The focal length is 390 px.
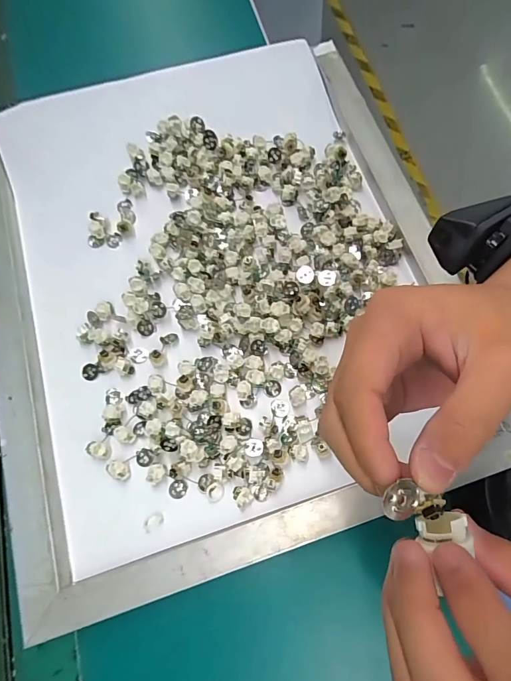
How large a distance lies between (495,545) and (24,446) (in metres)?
0.35

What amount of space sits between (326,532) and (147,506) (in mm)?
147

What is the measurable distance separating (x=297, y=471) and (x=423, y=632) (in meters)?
0.21

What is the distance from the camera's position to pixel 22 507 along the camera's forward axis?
0.31 m

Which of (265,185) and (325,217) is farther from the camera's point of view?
(265,185)

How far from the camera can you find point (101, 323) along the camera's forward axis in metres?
0.40

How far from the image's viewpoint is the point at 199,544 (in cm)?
27.9

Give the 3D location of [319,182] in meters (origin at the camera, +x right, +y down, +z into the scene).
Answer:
(0.070, -0.157, 0.433)

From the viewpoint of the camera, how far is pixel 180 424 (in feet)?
1.11

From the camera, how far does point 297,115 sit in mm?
517

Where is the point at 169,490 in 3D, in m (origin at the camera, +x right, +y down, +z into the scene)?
(-0.070, 0.126, 0.320)

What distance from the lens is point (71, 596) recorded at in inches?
10.89

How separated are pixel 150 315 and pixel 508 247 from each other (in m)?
0.30

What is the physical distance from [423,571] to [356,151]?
43.2 cm

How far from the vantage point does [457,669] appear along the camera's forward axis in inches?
3.66

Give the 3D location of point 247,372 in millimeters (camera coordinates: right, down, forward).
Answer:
(-5, 31, 350)

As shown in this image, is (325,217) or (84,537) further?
(325,217)

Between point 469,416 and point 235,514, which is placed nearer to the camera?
point 469,416

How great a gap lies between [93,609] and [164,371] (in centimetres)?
19.4

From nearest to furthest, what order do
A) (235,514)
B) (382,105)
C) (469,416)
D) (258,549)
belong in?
(469,416) → (258,549) → (235,514) → (382,105)

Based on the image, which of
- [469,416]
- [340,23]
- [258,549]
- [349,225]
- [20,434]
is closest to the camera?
[469,416]

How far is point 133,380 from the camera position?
37.3 cm

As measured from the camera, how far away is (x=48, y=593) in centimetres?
27.9
